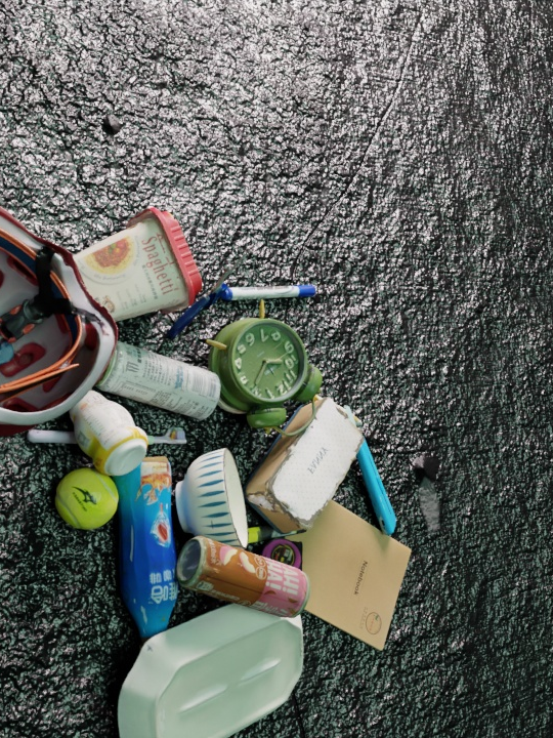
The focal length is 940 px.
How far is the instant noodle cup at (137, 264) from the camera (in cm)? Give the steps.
Opposite edges: (88, 292), (182, 232)
Actual span across the line of sight ≈ 12.4 cm
Span in the image = √((182 - 88)² + (292 - 232)²) = 112 px
Depth = focal length · actual span / span in the image = 940 · 12.4 / 112 = 104.1 cm
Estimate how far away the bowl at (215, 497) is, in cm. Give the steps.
Opposite edges: (224, 447), (224, 543)
Actual span across the line of sight ≈ 10.9 cm
Span in the image = 543 - 447 = 96 px
Depth = focal length · actual span / span in the image = 940 · 10.9 / 96 = 106.7 cm
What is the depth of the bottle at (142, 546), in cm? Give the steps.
Opposite edges: (143, 459), (153, 636)
Actual span across the line of sight ≈ 19.3 cm
Span in the image = √((153 - 143)² + (636 - 459)²) = 177 px
Depth = focal length · actual span / span in the image = 940 · 19.3 / 177 = 102.5 cm
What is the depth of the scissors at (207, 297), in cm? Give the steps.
Opposite edges: (236, 264), (166, 338)
Actual span across the line of sight ≈ 11.8 cm
Span in the image = √((236 - 166)² + (338 - 264)²) = 102 px
Depth = focal length · actual span / span in the image = 940 · 11.8 / 102 = 108.7 cm
